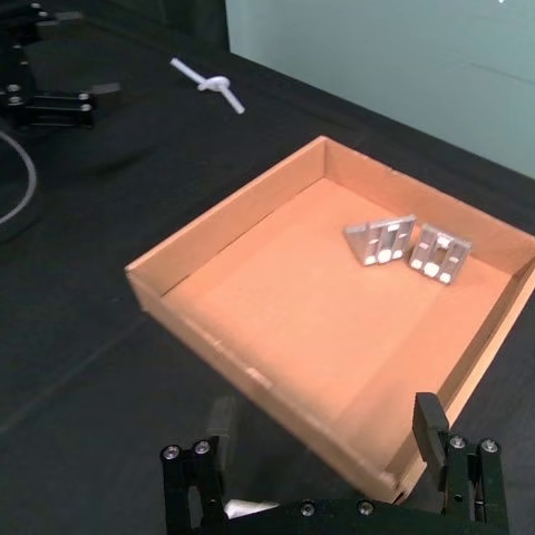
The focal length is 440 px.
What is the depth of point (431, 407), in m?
0.154
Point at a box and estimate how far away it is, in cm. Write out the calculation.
Location: (331, 340)
Edges: (208, 211), (478, 382)
Size in the image = √((478 - 208)² + (382 - 211)²) = 320 px
Real size ≈ 20.0 cm
Distance = focal length · real size / size in the image = 440 · 20.0 / 320 = 27.5 cm
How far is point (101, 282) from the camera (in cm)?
31.5
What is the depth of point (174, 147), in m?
0.425
